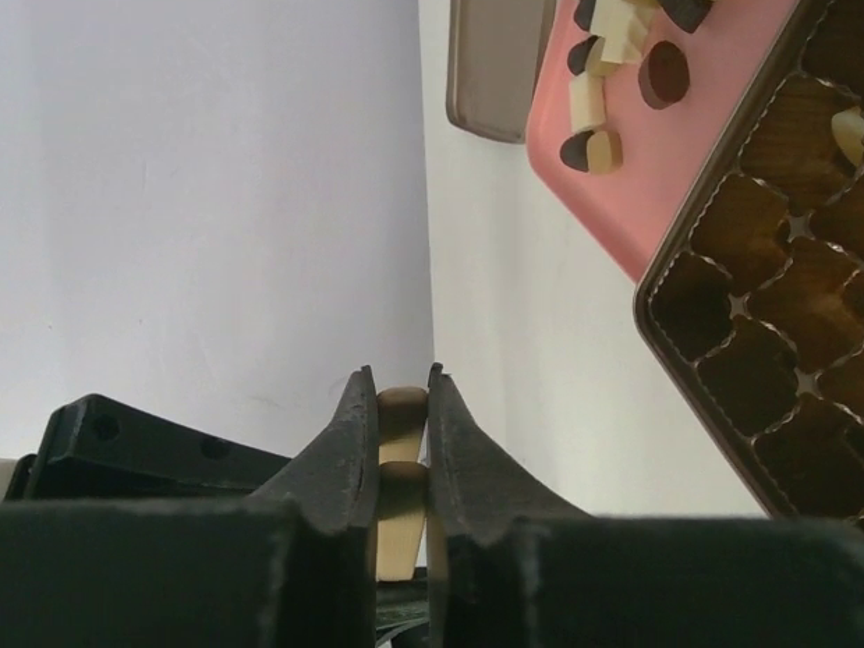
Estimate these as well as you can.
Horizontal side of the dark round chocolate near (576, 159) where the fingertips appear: left
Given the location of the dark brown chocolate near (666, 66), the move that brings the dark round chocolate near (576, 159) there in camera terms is 2.8 cm to the right, 3.0 cm up and 8.7 cm back.
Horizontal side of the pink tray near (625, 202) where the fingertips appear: left
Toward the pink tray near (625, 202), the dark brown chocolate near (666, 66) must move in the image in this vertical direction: down.
